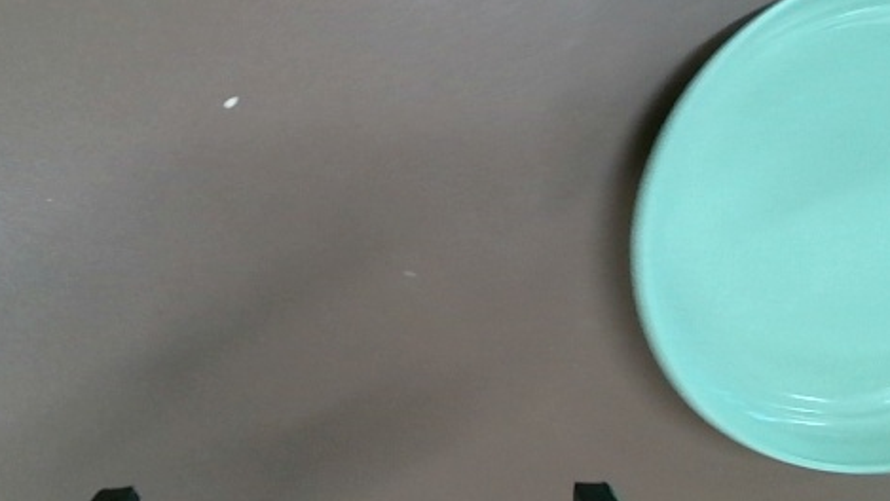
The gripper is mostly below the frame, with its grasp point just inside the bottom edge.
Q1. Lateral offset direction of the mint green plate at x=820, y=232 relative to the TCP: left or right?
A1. right

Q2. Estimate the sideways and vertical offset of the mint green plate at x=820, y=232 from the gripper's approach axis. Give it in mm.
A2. 180 mm to the right / 44 mm up

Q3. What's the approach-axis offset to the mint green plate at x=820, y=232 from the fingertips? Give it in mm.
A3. approximately 134 mm

